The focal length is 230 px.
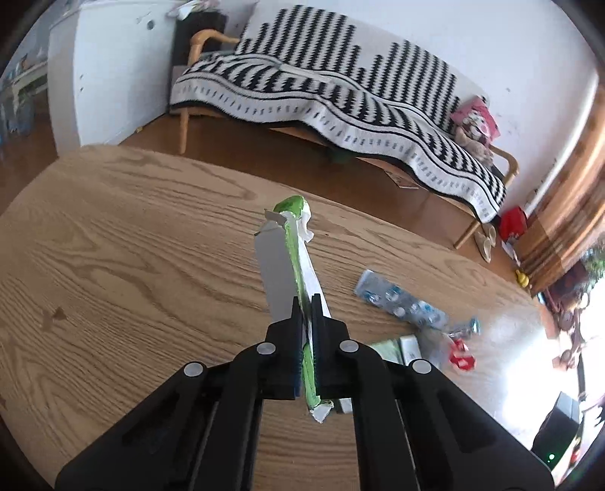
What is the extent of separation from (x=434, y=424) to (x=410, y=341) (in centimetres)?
18.6

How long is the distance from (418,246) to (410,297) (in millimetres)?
138

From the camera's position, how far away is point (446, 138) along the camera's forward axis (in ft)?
2.868

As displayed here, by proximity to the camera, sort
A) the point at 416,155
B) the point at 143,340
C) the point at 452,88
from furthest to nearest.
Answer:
the point at 452,88 → the point at 416,155 → the point at 143,340

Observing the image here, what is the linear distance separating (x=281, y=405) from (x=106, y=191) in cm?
33.4

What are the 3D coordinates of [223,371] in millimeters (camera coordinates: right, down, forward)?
(-27, 43, 67)

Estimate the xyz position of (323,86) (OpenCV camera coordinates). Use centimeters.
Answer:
(8.4, -64.3, 78.1)

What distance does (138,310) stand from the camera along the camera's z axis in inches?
6.45

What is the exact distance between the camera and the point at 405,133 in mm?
767

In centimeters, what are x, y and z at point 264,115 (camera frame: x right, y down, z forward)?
(-15.0, -50.2, 79.6)

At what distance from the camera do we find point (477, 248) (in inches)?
50.65

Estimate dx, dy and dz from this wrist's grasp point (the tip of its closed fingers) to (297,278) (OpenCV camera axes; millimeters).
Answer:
(-2, -19, -18)

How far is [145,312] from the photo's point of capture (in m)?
0.165

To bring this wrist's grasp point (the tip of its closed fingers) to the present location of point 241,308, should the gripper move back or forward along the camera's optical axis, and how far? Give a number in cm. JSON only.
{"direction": "forward", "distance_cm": 6.8}

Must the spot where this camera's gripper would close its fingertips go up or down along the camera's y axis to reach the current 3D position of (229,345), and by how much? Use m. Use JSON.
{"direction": "down", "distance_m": 0.049}

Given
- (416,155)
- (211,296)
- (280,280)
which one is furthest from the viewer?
(416,155)

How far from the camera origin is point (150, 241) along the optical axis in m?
0.210

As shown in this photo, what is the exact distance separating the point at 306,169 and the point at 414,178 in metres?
0.594

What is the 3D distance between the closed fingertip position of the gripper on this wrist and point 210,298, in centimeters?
10.6

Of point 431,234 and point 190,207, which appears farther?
point 431,234

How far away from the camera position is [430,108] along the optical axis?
1.049 metres

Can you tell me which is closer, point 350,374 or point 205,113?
point 350,374

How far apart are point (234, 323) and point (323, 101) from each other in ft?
2.708

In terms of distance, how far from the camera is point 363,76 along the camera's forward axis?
101.5cm

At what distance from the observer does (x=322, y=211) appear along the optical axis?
311mm

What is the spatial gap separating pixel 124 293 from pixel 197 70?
38.44 inches
